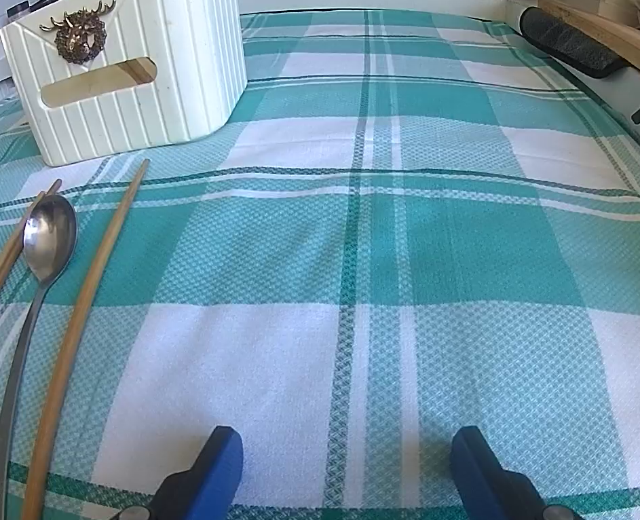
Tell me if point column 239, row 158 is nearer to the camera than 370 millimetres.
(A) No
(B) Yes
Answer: (B)
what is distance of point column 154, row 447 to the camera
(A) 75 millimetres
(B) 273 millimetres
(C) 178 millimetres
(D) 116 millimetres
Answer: (D)
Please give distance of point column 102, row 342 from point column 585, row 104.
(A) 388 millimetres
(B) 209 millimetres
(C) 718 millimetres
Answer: (A)
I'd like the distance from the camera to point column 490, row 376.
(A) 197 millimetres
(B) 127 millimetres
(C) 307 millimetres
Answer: (B)
